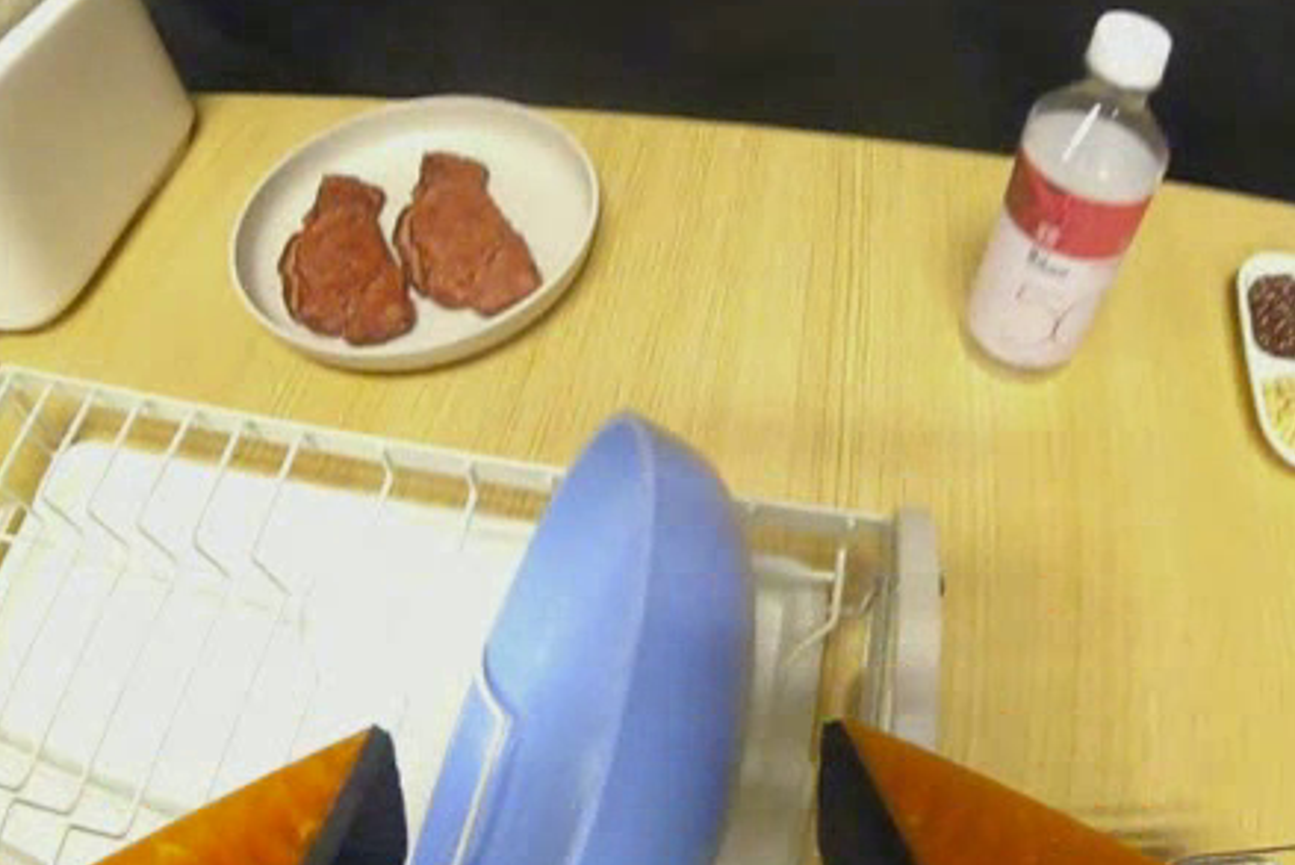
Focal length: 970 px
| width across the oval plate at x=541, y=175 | 8 inches |
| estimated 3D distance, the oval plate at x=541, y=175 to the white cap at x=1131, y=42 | 12 inches |
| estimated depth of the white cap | 11 inches |
